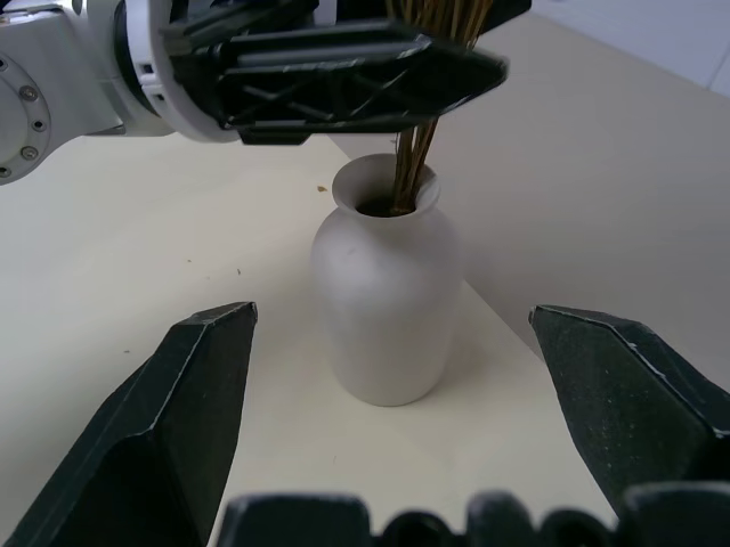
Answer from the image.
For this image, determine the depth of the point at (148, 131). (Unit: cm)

18.5

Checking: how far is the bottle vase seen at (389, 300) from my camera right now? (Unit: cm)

21.6

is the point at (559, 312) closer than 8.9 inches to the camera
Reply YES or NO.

YES

